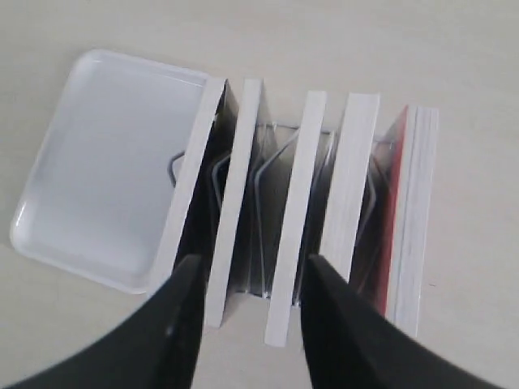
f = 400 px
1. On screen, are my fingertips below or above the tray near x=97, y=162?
below
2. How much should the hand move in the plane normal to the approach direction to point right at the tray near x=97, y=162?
7.2in left and 3.0in down
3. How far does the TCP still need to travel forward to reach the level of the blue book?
3.9in
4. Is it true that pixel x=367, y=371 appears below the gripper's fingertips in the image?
yes
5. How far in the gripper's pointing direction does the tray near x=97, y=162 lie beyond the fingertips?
13.7in
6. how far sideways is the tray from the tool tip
7.2in left
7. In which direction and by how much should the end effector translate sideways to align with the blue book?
0.9in right
